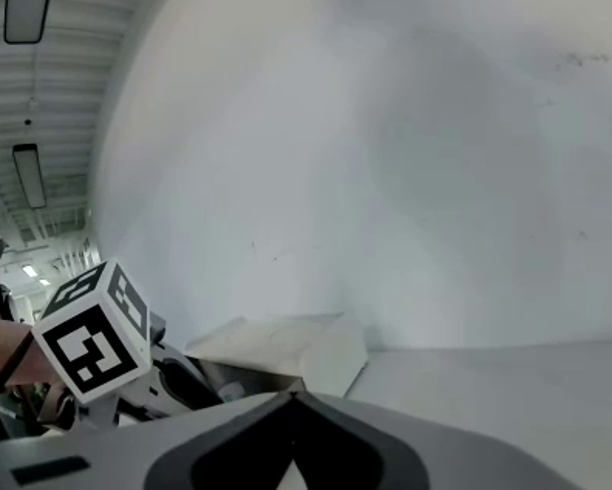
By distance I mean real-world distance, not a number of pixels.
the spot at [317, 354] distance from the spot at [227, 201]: 40.1 centimetres.
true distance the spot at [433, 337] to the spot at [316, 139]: 34.3 centimetres.
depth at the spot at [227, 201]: 50.9 centimetres.
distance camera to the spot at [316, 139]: 36.1 centimetres.
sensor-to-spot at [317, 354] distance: 22.3 centimetres.
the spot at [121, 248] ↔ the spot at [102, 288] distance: 151.1 centimetres.
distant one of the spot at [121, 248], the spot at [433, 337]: The spot at [121, 248].
